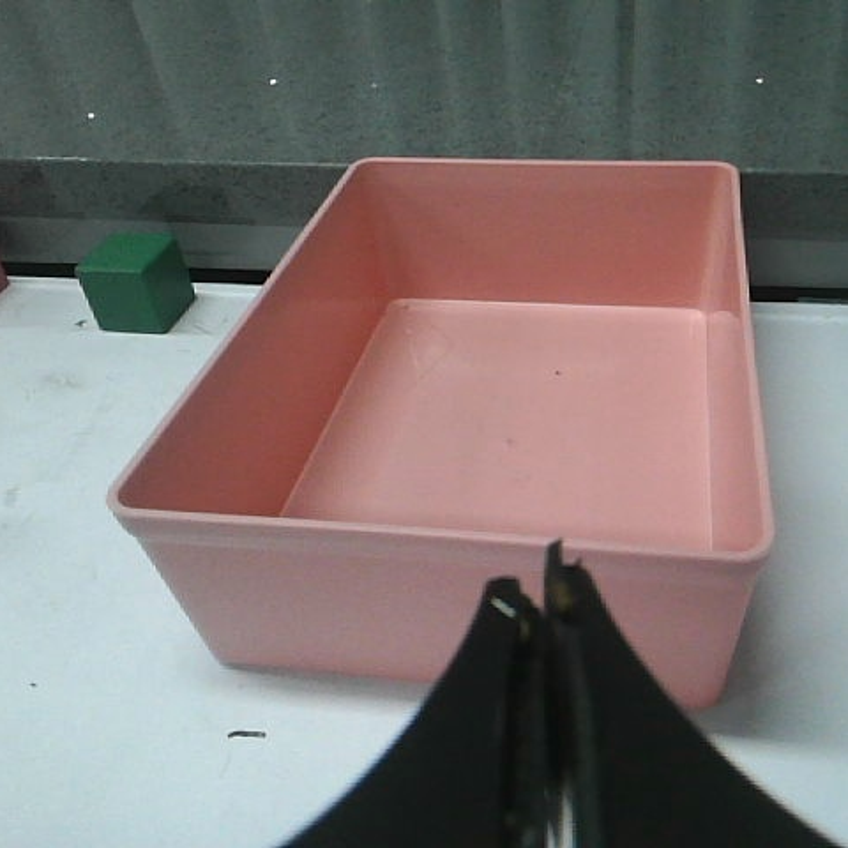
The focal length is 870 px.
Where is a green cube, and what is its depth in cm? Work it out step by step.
Pixel: (135, 281)
Opposite edges: (116, 233), (156, 333)
Apparent size = √((156 − 116)² + (333 − 233)²) = 108 px
Physical size ≈ 7.6 cm
Depth = focal length × physical size / apparent size = 870 × 7.6 / 108 = 61.2 cm
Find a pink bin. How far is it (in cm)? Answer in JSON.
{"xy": [492, 361], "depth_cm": 54.4}
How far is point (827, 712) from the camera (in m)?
0.350
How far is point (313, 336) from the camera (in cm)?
48.3
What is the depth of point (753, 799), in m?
0.067
